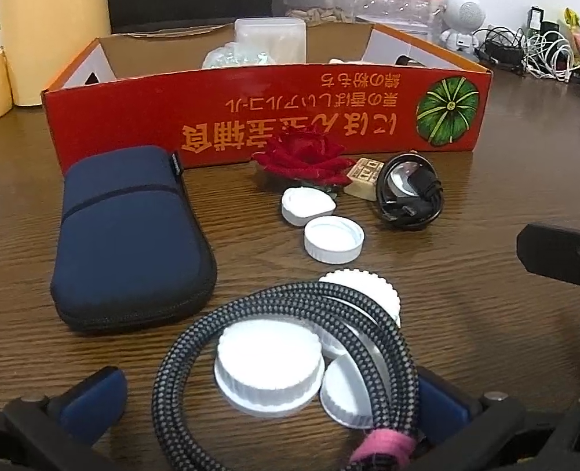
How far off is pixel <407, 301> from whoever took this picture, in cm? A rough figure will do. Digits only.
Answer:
19
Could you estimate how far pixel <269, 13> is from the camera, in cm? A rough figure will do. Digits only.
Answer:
57
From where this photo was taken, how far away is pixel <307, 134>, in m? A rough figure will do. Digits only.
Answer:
0.26
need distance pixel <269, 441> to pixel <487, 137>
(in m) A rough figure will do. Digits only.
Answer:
0.35
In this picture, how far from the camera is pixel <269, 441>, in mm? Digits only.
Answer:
134
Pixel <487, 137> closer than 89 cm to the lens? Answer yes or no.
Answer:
Yes
